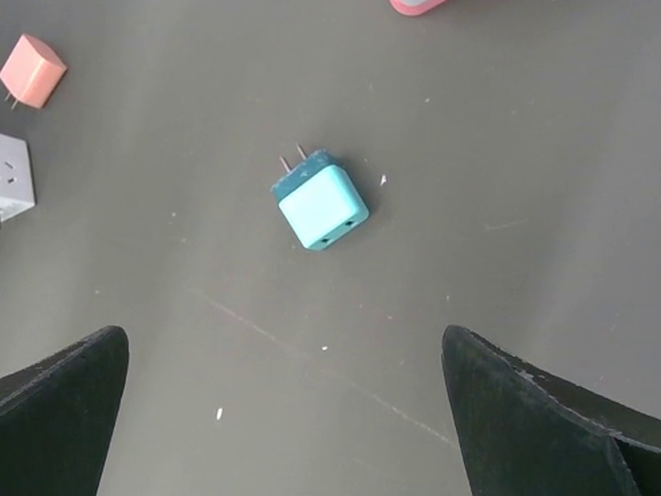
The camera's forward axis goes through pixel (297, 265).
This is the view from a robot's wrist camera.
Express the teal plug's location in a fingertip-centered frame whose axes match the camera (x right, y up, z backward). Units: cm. (1.8, 5.4, -15.0)
